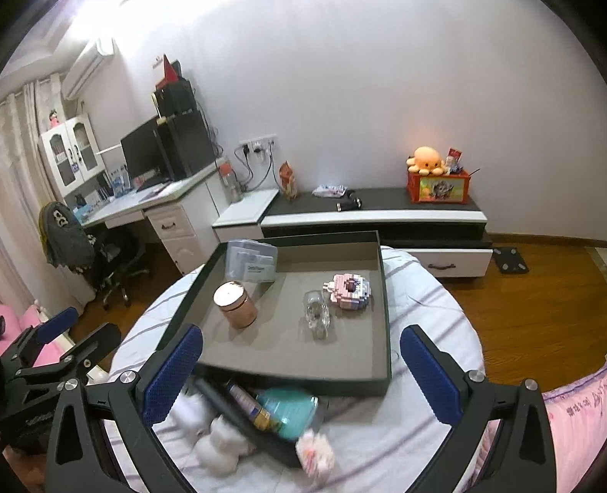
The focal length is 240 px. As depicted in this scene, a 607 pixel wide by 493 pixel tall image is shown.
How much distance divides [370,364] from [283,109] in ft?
4.365

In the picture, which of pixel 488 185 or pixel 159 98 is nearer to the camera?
pixel 159 98

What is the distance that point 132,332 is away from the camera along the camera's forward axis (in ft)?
1.113

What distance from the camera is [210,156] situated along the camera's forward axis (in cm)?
131.8

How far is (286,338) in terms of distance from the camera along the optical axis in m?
0.293

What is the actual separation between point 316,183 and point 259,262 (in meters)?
1.159

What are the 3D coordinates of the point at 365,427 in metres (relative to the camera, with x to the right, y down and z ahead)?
(0.064, 0.180, 0.179)

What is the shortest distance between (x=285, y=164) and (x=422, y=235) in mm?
848

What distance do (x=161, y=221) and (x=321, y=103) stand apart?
1084 mm

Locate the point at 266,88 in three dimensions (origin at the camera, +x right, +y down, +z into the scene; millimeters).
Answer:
(-205, -903, 1117)

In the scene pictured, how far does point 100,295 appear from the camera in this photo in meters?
1.693

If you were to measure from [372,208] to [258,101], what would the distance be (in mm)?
883

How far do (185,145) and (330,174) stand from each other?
34.02 inches

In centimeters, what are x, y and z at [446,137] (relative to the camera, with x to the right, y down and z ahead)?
(80.3, -62.6, 105.6)

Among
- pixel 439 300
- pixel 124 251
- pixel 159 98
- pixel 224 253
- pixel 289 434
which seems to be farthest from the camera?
pixel 124 251

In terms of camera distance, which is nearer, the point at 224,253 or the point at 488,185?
the point at 224,253

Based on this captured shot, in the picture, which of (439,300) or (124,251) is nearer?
(439,300)

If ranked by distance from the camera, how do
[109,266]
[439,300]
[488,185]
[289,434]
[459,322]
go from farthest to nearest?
[109,266] > [488,185] > [439,300] > [459,322] > [289,434]

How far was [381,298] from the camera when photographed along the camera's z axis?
30.5cm

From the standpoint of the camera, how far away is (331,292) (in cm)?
31.5

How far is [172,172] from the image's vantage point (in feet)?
3.831

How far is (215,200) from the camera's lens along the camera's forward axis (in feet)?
4.381

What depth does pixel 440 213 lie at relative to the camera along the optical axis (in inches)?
39.52
